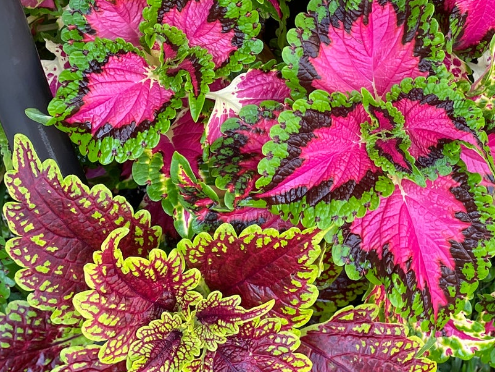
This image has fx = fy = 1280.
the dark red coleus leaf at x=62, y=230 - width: 5.4 centimeters
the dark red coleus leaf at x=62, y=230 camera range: 55.1 centimeters
